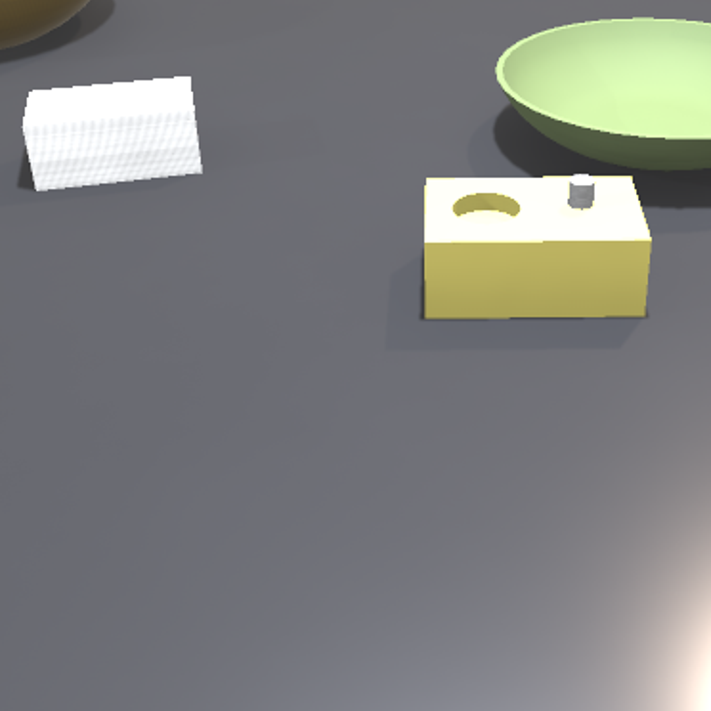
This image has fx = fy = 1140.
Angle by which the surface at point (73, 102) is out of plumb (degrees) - 90°
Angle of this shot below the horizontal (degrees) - 35°
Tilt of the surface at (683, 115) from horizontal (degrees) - 0°
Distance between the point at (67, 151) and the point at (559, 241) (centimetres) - 22.4 cm
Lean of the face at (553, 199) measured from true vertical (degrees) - 90°
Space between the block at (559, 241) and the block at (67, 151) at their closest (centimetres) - 12.2 cm
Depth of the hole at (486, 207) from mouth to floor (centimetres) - 0.7 cm
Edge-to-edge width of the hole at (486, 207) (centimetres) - 2.4 cm
